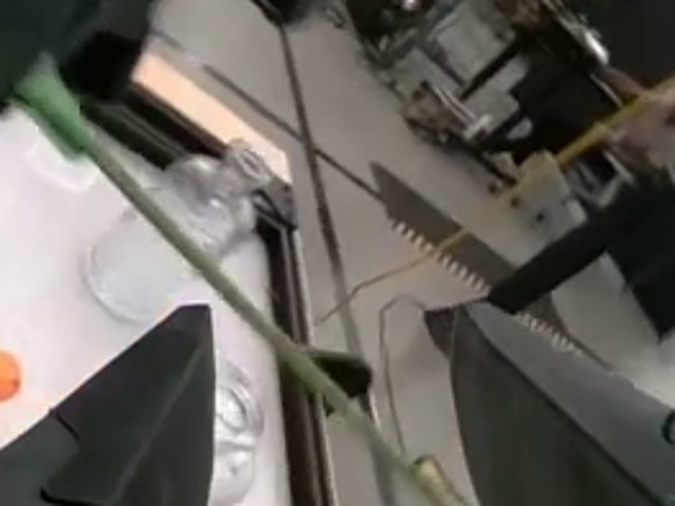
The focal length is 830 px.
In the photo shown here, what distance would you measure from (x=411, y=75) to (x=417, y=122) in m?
0.57

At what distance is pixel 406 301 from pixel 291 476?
8.825ft

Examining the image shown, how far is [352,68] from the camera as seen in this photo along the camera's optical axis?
4734mm

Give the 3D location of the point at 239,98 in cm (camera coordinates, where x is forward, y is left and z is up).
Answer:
(329.8, 40.0, 62.2)

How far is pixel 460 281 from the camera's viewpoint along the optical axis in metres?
3.78

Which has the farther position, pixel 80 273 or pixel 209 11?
pixel 209 11

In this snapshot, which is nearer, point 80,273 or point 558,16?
point 80,273

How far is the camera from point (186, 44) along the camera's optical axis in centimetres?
324.2

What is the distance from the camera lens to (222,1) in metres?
3.88

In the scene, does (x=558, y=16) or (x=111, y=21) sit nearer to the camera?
(x=111, y=21)

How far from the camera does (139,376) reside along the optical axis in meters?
0.08

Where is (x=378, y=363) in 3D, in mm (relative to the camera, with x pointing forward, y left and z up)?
(2754, -124, -355)

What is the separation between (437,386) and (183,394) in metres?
0.02

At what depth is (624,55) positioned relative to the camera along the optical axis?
5062 millimetres

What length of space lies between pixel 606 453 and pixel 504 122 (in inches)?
213.30

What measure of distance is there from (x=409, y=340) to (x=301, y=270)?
61.8 cm

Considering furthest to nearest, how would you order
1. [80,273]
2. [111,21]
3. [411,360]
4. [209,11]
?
[209,11] > [80,273] > [111,21] > [411,360]

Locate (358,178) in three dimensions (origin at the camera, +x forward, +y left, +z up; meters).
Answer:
(3.663, -0.080, 0.330)

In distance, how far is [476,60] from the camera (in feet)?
17.86

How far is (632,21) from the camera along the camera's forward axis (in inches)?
198.53

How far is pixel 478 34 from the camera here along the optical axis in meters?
5.43

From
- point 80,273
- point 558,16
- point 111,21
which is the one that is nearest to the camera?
point 111,21

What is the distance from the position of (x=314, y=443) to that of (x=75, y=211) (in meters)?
0.22
